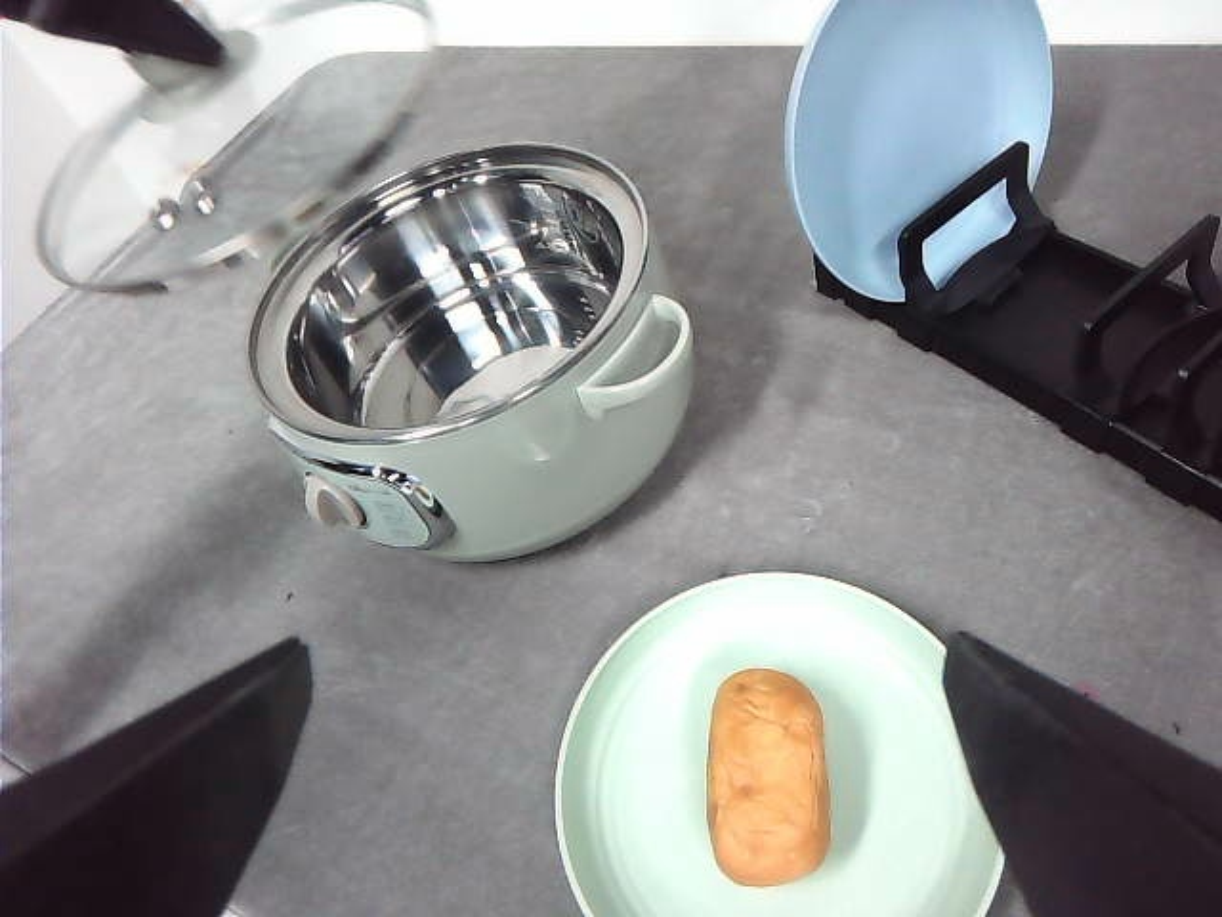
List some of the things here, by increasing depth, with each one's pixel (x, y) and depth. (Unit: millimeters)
brown bread roll: [768, 795]; 353 mm
light green plate: [913, 837]; 376 mm
black dish rack: [1125, 358]; 489 mm
light blue plate: [892, 104]; 518 mm
light green electric pot: [484, 354]; 604 mm

